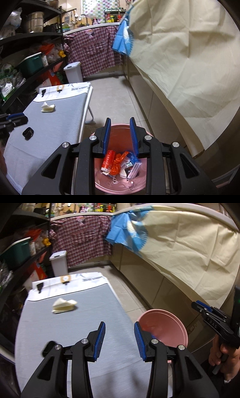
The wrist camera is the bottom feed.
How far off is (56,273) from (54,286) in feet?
2.18

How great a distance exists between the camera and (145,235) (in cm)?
45.0

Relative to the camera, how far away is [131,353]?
0.714ft

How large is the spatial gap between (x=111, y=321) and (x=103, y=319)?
28mm

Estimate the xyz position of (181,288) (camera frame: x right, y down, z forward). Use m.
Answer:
(0.271, -0.053, 0.337)

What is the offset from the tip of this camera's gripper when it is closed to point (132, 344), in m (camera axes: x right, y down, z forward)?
(0.035, 0.087, 0.107)

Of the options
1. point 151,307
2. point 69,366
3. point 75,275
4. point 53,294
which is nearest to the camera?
point 69,366

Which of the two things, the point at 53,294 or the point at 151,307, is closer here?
the point at 53,294

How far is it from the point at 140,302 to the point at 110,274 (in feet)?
1.86

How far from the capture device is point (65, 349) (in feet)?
0.21

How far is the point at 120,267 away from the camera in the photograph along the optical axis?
100.4 cm

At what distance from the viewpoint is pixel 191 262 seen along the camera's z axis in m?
0.27

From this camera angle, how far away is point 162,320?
426 millimetres

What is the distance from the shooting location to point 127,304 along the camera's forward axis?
31.67 inches

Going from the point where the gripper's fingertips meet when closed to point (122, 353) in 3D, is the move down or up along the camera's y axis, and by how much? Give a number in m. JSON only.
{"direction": "down", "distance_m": 0.106}

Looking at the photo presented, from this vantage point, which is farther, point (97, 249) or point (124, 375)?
point (97, 249)

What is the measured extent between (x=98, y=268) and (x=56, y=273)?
2.003 feet

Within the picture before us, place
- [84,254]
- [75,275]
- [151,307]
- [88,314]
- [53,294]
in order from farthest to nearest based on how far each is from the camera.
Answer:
[84,254] > [151,307] > [75,275] > [53,294] > [88,314]

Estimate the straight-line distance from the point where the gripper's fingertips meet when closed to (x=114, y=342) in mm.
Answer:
138

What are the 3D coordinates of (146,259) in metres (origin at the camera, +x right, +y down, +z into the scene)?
(0.160, -0.253, 0.512)

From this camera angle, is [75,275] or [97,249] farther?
[97,249]

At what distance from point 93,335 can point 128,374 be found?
180 mm

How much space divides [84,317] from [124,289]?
0.71 meters

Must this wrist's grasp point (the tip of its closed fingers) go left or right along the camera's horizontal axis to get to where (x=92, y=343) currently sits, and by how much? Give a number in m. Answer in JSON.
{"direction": "left", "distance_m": 0.024}

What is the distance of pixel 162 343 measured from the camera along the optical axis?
0.236ft

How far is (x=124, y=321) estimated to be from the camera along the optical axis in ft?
0.95

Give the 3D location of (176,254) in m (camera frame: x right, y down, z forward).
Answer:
(0.258, -0.215, 0.332)
